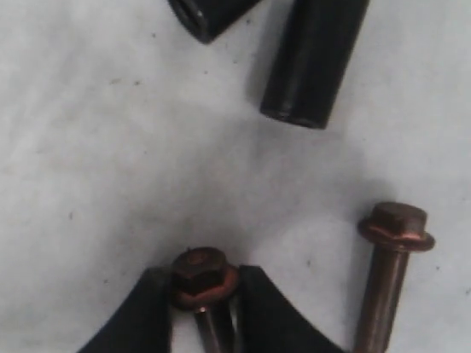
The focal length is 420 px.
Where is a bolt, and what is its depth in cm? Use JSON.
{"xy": [394, 227], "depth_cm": 12.2}
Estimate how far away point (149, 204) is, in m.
0.118
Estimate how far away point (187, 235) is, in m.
0.123
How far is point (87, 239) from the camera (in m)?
0.117
